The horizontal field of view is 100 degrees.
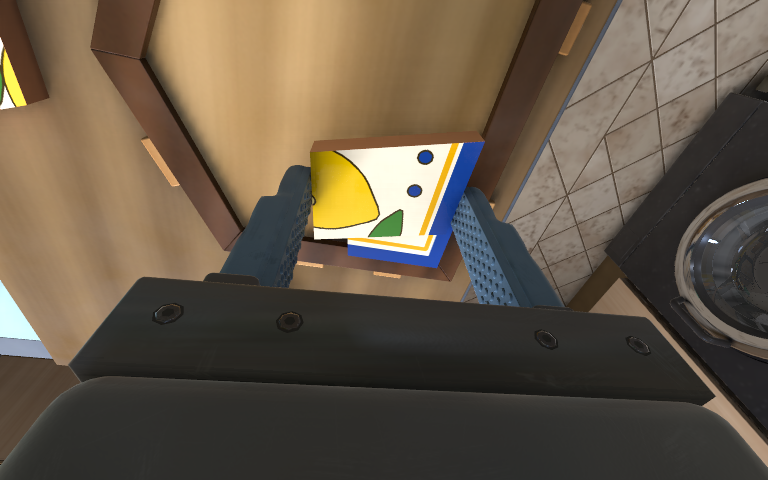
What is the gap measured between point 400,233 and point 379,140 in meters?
0.045

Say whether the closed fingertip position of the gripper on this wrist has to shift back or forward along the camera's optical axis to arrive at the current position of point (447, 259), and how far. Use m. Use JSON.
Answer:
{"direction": "forward", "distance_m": 0.063}

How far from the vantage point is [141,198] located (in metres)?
0.192

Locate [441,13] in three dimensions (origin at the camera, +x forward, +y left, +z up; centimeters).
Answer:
(13.7, -2.4, 9.6)

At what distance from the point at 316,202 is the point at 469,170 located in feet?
0.224

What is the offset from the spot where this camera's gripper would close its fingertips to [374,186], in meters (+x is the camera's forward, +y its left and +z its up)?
(-0.010, 0.005, 0.003)

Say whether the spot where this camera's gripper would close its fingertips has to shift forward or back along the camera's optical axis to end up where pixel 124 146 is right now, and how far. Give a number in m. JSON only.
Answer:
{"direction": "forward", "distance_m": 0.021}

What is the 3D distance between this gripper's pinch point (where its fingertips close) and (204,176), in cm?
10.0

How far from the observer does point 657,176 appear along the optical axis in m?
1.101

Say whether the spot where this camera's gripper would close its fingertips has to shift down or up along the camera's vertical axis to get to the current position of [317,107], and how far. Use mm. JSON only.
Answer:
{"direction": "up", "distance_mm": 44}

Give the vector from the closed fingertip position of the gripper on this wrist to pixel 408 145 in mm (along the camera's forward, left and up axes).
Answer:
(-20, -9, 18)

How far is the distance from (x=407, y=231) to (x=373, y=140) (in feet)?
0.149

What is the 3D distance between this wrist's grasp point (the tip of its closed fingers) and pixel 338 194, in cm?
2.2

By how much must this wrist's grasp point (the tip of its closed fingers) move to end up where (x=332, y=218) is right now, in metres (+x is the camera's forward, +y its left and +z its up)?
(-0.001, 0.025, -0.011)

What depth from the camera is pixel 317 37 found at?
14.1 centimetres

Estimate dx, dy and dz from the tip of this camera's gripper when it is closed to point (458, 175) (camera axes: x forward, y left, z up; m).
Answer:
(-0.012, -0.031, 0.007)

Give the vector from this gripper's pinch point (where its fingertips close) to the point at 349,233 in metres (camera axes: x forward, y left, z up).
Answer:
(0.005, 0.017, -0.018)

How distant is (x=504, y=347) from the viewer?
0.062 m

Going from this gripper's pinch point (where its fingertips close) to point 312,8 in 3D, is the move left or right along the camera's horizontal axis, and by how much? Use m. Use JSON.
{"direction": "left", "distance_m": 0.030}

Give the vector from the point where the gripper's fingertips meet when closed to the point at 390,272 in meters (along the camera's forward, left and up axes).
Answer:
(0.068, -0.004, -0.043)
